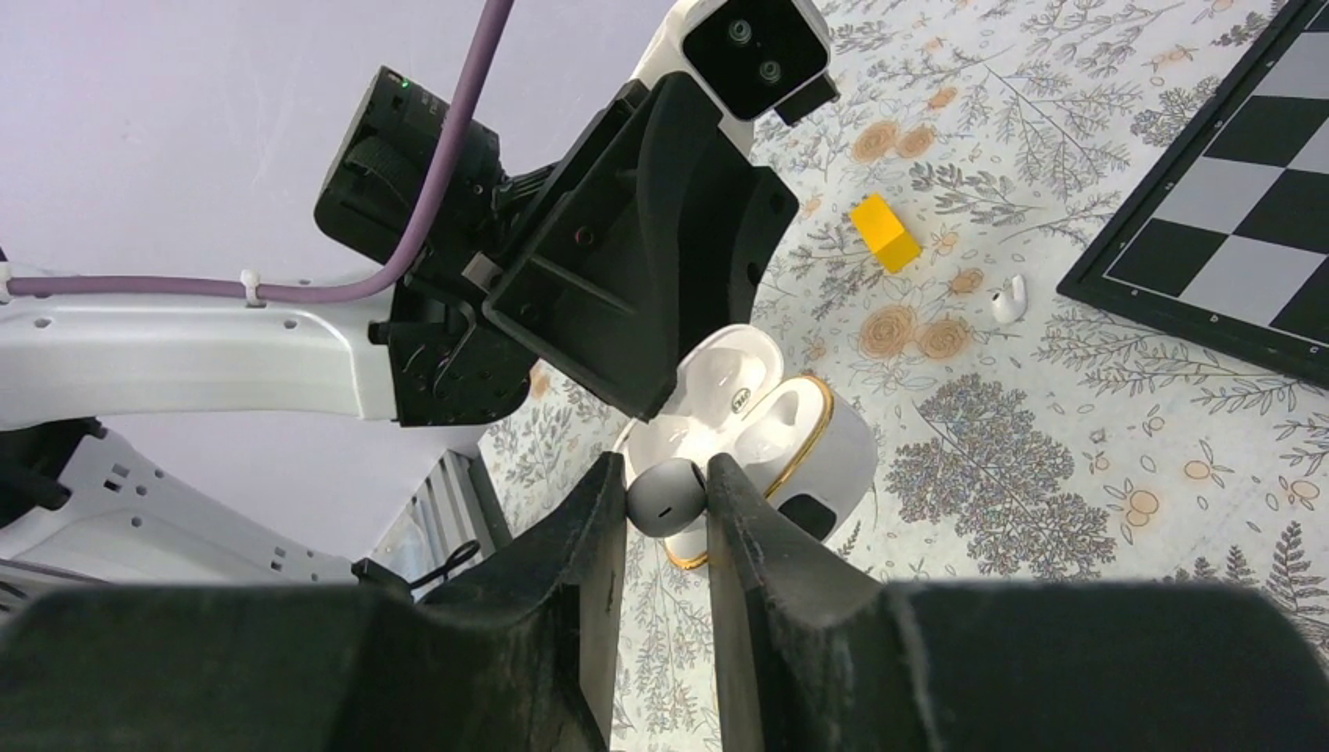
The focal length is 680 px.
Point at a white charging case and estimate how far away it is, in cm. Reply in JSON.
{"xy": [795, 434], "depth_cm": 15.0}
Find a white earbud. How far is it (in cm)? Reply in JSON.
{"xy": [1008, 301], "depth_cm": 36.8}
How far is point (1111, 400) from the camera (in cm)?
32.1
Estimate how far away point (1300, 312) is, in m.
0.267
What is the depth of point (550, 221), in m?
0.213
